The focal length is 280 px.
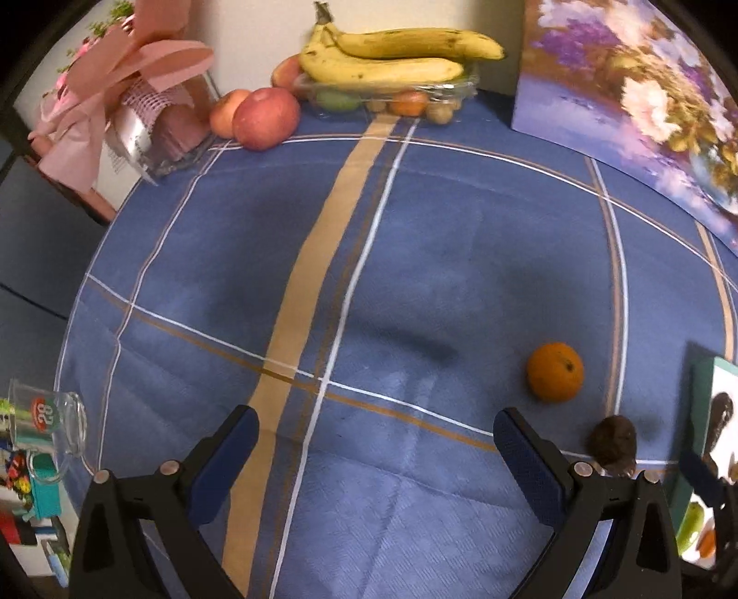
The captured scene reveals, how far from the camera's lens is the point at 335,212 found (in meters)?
0.204

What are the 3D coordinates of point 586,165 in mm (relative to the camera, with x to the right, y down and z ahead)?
(219, -162, 195)

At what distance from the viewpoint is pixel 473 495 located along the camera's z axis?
5.36 inches

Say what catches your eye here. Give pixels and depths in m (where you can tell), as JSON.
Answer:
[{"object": "flower painting", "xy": [646, 102]}, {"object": "glass mug", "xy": [51, 422]}, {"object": "orange", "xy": [555, 371], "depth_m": 0.129}, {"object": "pink-wrapped bouquet", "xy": [129, 97]}]

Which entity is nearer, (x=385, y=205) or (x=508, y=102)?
(x=385, y=205)

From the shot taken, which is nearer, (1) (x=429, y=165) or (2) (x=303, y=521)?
(2) (x=303, y=521)

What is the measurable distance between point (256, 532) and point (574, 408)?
22.5 centimetres

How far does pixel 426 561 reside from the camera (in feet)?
0.411

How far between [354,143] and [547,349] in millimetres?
242

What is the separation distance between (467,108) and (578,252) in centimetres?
20.8

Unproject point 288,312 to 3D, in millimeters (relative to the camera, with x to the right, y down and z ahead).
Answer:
(-57, -7, 185)

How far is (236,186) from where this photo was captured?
0.239 meters

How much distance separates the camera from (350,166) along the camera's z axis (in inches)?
8.67

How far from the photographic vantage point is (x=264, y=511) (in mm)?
146

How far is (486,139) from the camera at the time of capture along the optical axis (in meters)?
0.216

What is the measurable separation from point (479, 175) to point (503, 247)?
0.074 meters

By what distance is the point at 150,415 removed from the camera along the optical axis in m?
0.177
